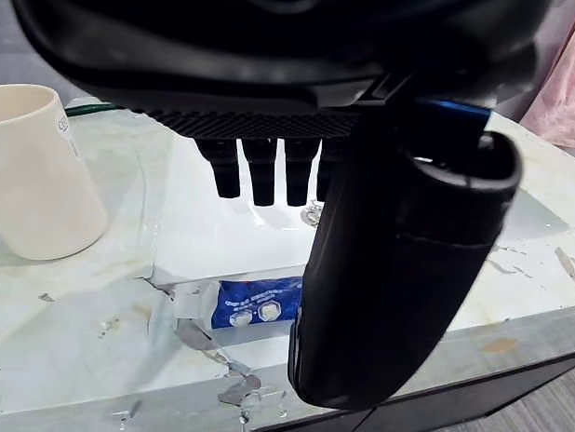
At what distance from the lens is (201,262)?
26.8 cm

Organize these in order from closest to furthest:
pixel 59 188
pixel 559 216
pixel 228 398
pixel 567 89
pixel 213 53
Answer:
pixel 213 53 → pixel 228 398 → pixel 59 188 → pixel 559 216 → pixel 567 89

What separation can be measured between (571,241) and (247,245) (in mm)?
344

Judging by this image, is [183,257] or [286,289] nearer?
[286,289]

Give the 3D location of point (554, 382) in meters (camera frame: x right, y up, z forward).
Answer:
(0.905, -0.562, 0.873)

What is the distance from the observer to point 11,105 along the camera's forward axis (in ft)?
0.795

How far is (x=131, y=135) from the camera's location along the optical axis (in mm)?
487

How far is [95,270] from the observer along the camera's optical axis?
0.259m

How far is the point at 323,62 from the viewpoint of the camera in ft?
0.155

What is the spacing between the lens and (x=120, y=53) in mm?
47

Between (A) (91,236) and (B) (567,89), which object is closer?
(A) (91,236)

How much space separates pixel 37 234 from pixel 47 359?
105mm

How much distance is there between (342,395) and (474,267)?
47 millimetres

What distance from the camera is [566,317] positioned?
23.8 centimetres

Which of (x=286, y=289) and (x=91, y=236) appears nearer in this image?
(x=286, y=289)

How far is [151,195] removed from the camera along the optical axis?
1.155ft

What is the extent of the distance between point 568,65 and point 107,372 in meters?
1.029

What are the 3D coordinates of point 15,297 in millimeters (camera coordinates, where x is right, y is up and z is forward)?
(-218, -66, 237)

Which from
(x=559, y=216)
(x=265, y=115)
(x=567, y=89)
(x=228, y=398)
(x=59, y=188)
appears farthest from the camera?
(x=567, y=89)

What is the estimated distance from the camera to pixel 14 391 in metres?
0.180

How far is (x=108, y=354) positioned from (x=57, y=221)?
4.97 inches

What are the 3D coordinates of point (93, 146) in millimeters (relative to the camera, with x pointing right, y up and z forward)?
(-292, 104, 452)

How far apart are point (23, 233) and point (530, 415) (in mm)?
1273
